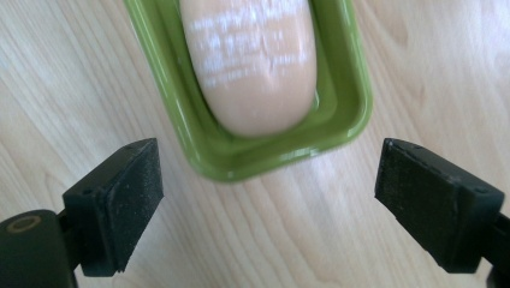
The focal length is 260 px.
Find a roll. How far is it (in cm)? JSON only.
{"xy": [253, 66], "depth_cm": 10.9}
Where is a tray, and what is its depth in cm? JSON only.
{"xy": [205, 149], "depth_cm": 11.5}
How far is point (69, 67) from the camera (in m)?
0.140
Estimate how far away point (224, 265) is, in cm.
17.1
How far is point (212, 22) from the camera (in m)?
0.106
